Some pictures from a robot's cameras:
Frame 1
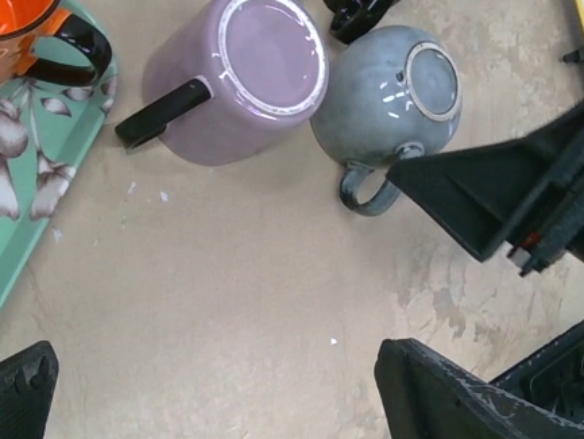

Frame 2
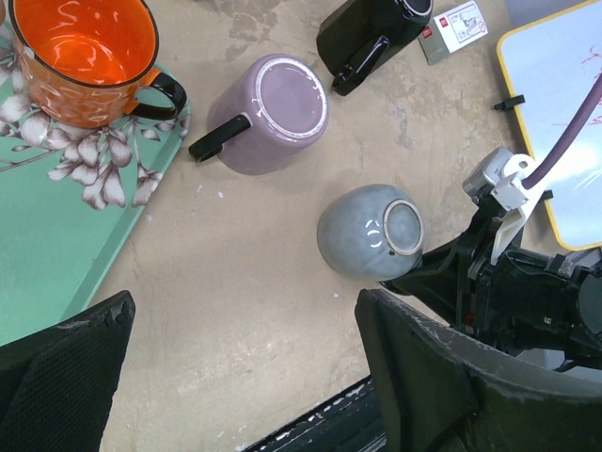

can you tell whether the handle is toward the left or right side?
Left

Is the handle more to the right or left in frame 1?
Left

